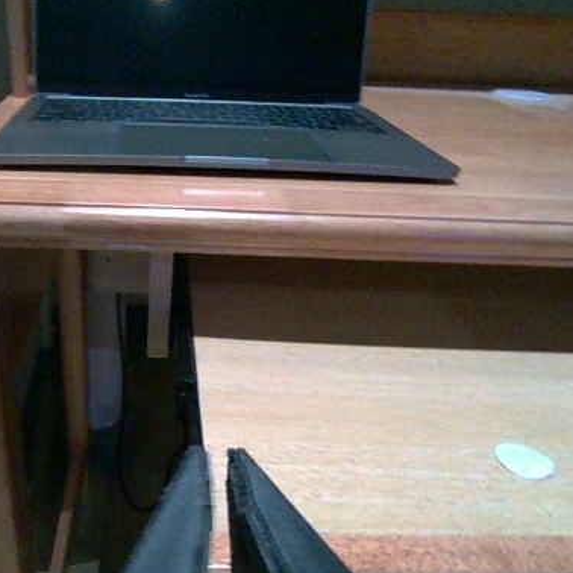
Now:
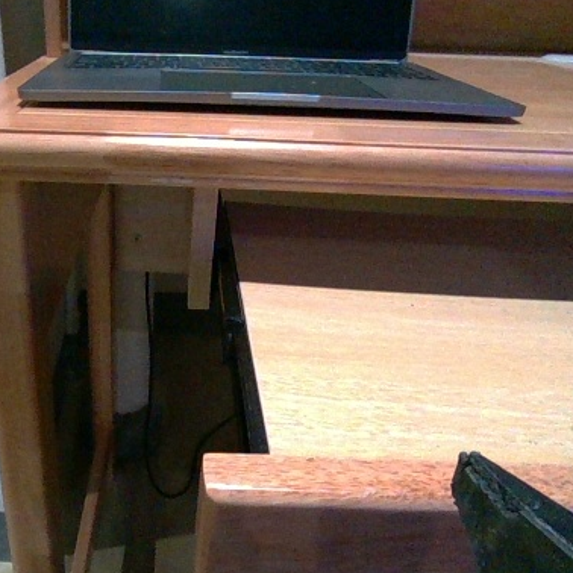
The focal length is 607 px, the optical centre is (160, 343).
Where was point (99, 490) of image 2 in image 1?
[73, 506]
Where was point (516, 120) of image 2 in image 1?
[452, 180]
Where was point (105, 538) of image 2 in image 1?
[80, 554]
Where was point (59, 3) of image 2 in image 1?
[25, 47]
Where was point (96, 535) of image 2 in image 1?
[70, 552]
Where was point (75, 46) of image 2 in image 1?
[40, 88]
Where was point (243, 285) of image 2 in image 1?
[197, 341]
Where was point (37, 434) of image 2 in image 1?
[5, 473]
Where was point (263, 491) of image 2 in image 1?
hidden
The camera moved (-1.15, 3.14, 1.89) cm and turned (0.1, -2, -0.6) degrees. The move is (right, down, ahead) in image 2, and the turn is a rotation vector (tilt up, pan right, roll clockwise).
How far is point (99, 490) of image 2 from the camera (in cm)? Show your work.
In image 1: (73, 506)
Lens distortion: small
With the camera's turn undone = (73, 506) rotated by (-0.1, 2, 0.6) degrees = (93, 506)
Parallax in y = 506 - 490 = 16 px
Pixels from centre = 506 - 343 = 163 px
Depth = (focal length * move down - pixels from centre * move ahead) / parallax = (607 * 3.14 - 163 * 1.89) / 16 = (1905.98 - 308.07) / 16 = 1597.91 / 16 = 99.9 cm
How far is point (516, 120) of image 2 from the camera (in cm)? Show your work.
In image 1: (452, 180)
Lens distortion: small
With the camera's turn undone = (452, 180) rotated by (-0.1, 2, 0.6) degrees = (480, 181)
Parallax in y = 181 - 120 = 61 px
Pixels from centre = 181 - 343 = -162 px
Depth = (focal length * move down - pixels from centre * move ahead) / parallax = (607 * 3.14 - (-162) * 1.89) / 61 = (1905.98 - (-306.18)) / 61 = 2212.16 / 61 = 36.3 cm
